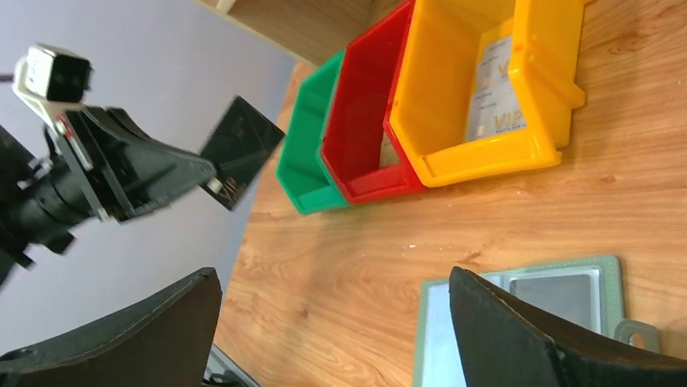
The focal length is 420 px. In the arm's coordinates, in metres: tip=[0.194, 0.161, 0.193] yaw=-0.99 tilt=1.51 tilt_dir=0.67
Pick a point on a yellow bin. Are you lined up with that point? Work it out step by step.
Yellow bin: pixel (458, 26)
Spot straight below the gripper: (590, 362)
Error right in the picture ≈ 0.003 m
Error up in the picture ≈ 0.302 m
Picture right, in the arm's axes = (cos(yaw), sin(yaw)) = (cos(-0.99), sin(-0.99)) = (0.549, -0.836)
Picture up, in the arm's axes = (-sin(yaw), cos(yaw)) = (0.836, 0.549)
Move = error right · picture right + error up · picture up = 0.003 · (0.549, -0.836) + 0.302 · (0.836, 0.549) = (0.254, 0.163) m
Target = tip + move = (0.194, 0.161) + (0.254, 0.163) = (0.448, 0.324) m
Length of the move = √(0.254² + 0.163²) = 0.302 m
Lined up (within 0.02 m)? 0.302 ≥ 0.02, so no
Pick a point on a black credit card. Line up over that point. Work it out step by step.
Black credit card: pixel (245, 139)
Spot straight below the gripper: (590, 362)
Error right in the picture ≈ -0.135 m
Error up in the picture ≈ 0.190 m
Picture right, in the arm's axes = (cos(yaw), sin(yaw)) = (cos(-0.99), sin(-0.99)) = (0.549, -0.836)
Picture up, in the arm's axes = (-sin(yaw), cos(yaw)) = (0.836, 0.549)
Move = error right · picture right + error up · picture up = -0.135 · (0.549, -0.836) + 0.190 · (0.836, 0.549) = (0.085, 0.217) m
Target = tip + move = (0.194, 0.161) + (0.085, 0.217) = (0.279, 0.378) m
Length of the move = √(0.085² + 0.217²) = 0.233 m
Lined up to begin with (within 0.02 m)? 0.233 ≥ 0.02, so no
